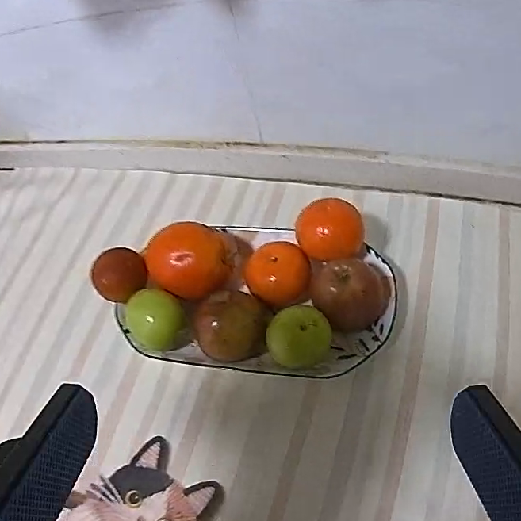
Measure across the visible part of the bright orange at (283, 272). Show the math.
Physical size ≈ 6.0 cm
Edges: (247, 285), (310, 264)
Size in pixels = √((310 - 247)² + (285 - 264)²) = 66 px
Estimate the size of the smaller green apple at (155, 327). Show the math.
Physical size ≈ 5.5 cm
Edges: (155, 289), (155, 350)
Size in pixels = 350 - 289 = 61 px
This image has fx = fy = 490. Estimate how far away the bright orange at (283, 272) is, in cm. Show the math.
Distance from the camera = focal length × physical size / size in pixels = 490 × 6.0 / 66 = 44.5 cm
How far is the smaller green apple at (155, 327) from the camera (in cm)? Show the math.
Distance from the camera = focal length × physical size / size in pixels = 490 × 5.5 / 61 = 44.2 cm
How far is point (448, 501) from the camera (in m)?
0.341
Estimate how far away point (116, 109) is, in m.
0.567
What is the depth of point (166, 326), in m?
0.421
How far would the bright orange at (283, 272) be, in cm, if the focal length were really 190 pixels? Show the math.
Distance from the camera = focal length × physical size / size in pixels = 190 × 6.0 / 66 = 17.3 cm
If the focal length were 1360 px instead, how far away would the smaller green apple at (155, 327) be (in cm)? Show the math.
Distance from the camera = focal length × physical size / size in pixels = 1360 × 5.5 / 61 = 122.6 cm
